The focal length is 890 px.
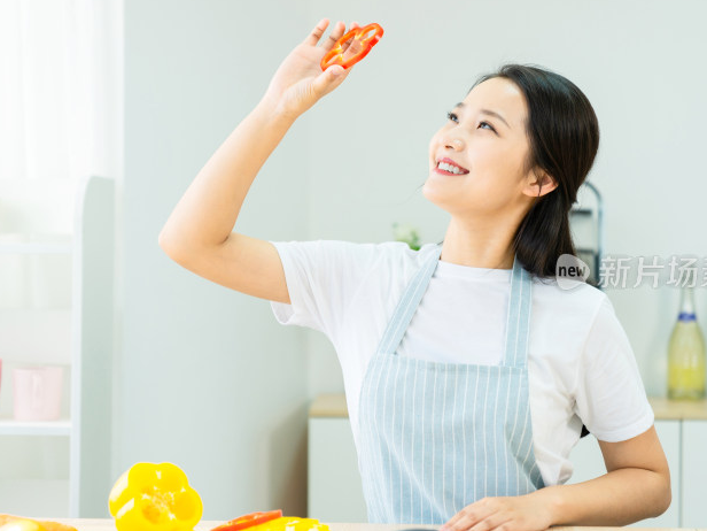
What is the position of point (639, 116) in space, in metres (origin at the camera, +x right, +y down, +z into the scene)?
(0.98, -0.51, 3.04)

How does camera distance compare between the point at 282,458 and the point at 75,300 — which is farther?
the point at 282,458

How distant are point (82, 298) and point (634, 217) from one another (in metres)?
1.92

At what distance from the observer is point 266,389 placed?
2667 mm

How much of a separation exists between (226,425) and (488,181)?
50.1 inches

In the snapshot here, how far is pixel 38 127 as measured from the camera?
2.15 m

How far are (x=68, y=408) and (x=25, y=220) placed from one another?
18.1 inches

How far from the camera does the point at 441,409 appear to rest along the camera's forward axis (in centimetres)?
134

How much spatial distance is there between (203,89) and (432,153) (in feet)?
3.48

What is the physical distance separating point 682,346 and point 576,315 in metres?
1.68

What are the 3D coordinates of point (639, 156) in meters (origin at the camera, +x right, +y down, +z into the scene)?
(0.97, -0.37, 3.03)

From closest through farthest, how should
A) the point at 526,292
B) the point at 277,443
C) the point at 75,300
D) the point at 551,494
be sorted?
the point at 551,494 → the point at 526,292 → the point at 75,300 → the point at 277,443

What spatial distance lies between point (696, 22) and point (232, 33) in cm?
161

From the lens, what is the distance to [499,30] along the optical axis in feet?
10.1

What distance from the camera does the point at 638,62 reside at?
3.04m

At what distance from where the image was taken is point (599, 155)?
300 cm

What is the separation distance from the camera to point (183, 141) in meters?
2.24

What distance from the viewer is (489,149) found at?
4.67ft

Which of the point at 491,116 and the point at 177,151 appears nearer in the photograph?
the point at 491,116

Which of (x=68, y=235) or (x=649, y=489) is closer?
(x=649, y=489)

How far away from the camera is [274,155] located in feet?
9.09

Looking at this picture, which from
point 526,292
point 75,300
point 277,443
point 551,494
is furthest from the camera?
point 277,443

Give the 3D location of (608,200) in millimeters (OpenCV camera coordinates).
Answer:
(871, -221, 3041)
